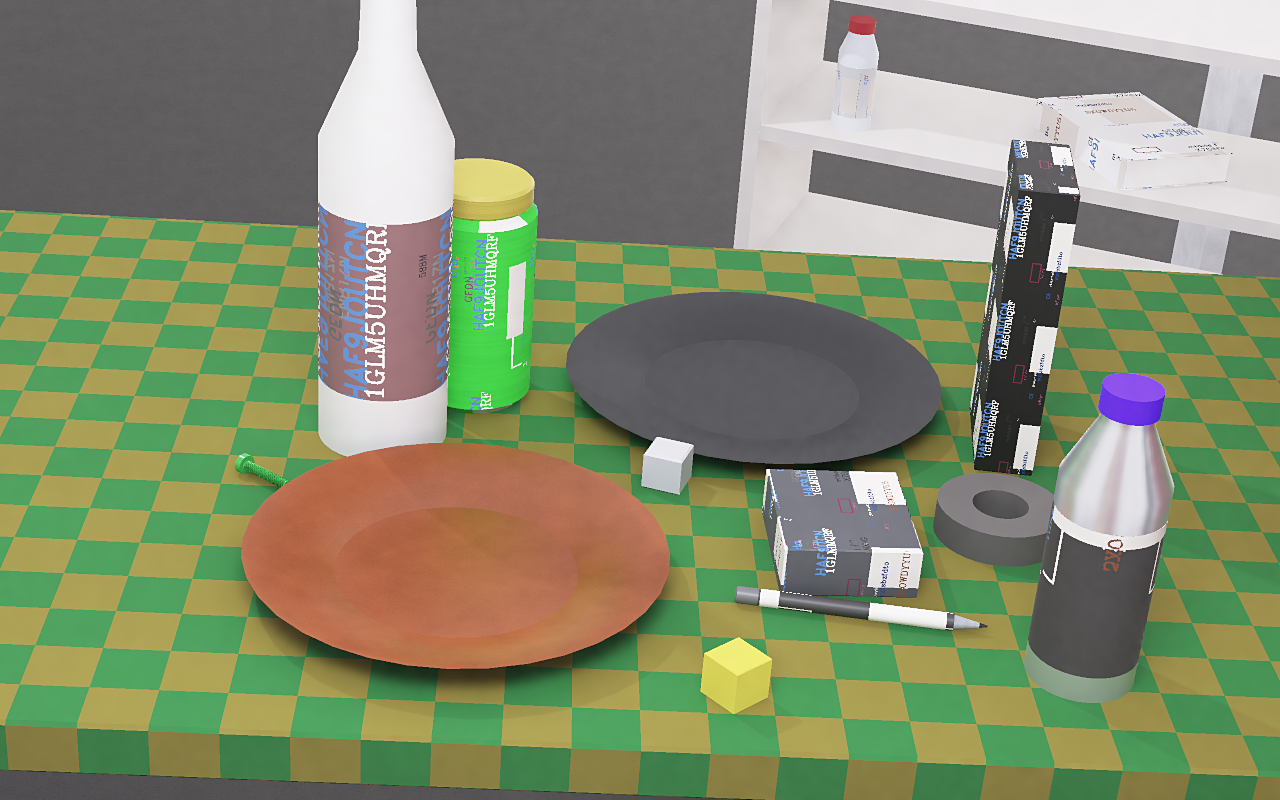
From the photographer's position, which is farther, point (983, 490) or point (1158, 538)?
point (983, 490)

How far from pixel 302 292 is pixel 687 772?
1.790 feet

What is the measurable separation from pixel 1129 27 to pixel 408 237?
1.273 m

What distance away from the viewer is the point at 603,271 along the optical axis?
1515 millimetres

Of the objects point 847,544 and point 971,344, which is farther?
point 971,344

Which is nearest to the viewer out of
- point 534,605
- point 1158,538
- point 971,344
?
point 1158,538

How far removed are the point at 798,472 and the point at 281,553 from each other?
0.293 m

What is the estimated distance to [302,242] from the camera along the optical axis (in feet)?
5.002

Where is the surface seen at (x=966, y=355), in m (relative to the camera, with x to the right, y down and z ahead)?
(0.217, -0.030, 1.435)

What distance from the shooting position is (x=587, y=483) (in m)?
1.217

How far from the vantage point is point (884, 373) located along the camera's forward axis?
1380mm

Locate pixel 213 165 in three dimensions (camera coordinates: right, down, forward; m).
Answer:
(-0.804, -0.442, 4.069)

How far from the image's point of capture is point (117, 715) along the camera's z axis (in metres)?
1.025

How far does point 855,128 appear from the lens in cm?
241.9

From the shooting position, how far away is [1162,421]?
136.9 cm

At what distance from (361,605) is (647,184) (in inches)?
120.65

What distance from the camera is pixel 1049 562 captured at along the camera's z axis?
1.074m
